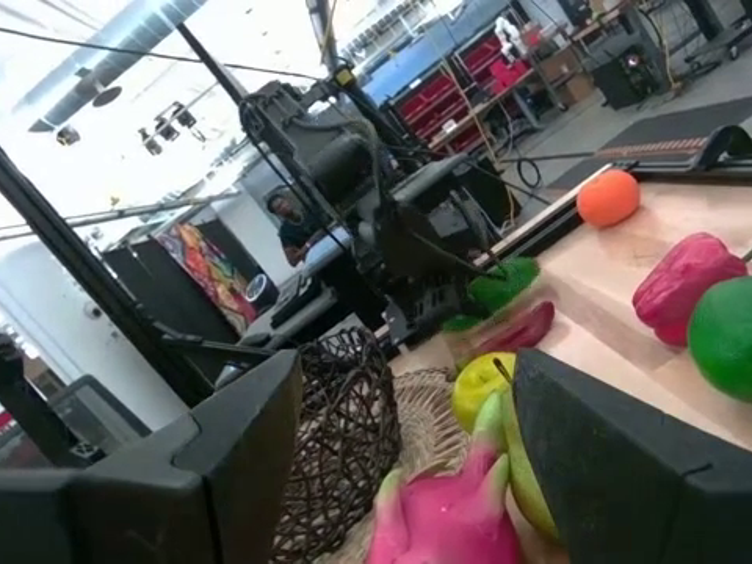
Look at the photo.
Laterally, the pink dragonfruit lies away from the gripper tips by 3.4 cm right.
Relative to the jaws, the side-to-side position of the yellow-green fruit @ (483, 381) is 8.7 cm right.
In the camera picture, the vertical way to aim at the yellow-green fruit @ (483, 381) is down.
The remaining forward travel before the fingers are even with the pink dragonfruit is 12.5 cm.
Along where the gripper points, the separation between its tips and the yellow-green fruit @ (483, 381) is 26.9 cm.
